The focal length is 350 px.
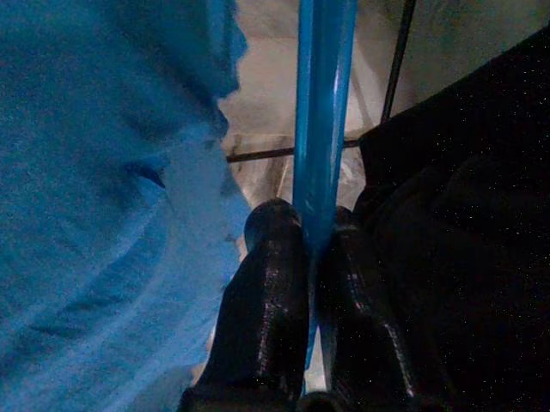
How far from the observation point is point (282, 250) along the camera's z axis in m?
0.071

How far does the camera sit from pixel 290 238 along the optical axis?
0.075 m

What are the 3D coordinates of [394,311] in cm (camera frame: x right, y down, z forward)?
(2.1, 1.9, 6.1)

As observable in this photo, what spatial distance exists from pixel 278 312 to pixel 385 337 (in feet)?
0.060

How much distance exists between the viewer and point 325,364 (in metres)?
0.069

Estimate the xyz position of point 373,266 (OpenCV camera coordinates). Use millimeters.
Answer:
(20, 13, 70)

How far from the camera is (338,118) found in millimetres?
70

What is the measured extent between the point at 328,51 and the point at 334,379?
0.061m

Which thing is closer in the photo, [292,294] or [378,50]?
[292,294]

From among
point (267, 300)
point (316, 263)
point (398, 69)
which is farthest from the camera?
point (398, 69)

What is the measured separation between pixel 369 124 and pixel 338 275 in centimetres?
79.8

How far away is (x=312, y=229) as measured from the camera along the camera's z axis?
0.078 m

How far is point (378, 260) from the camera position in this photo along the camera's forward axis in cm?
7.3

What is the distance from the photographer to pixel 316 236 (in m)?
0.078

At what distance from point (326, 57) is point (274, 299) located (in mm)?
45

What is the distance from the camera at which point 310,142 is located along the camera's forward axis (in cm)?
7.1

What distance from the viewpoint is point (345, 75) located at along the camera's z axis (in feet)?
0.223

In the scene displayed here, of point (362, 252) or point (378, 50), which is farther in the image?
point (378, 50)

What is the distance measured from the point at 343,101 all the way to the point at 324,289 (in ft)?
0.129

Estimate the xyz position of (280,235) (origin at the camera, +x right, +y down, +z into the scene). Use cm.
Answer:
(0.1, 0.7, 7.5)

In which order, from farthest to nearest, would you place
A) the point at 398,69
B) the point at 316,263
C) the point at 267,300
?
the point at 398,69
the point at 316,263
the point at 267,300
